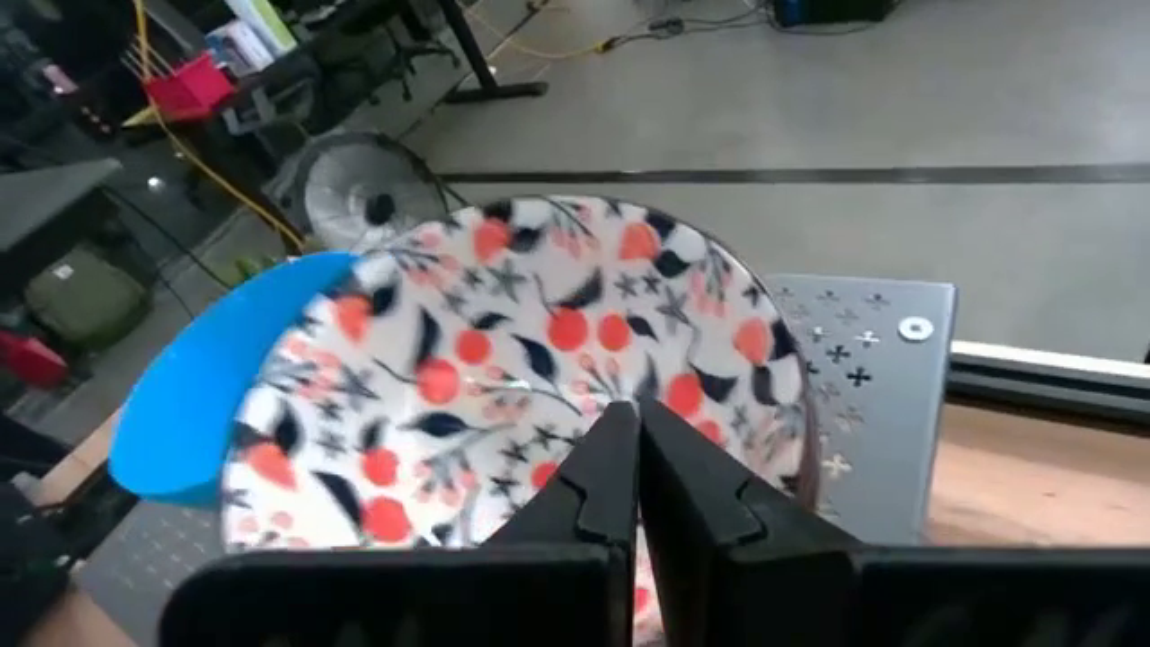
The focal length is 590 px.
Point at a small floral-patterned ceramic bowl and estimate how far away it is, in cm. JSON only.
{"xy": [548, 306], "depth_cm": 16.2}
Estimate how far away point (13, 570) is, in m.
0.442
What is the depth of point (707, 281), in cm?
14.4
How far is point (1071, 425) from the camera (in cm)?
28.1
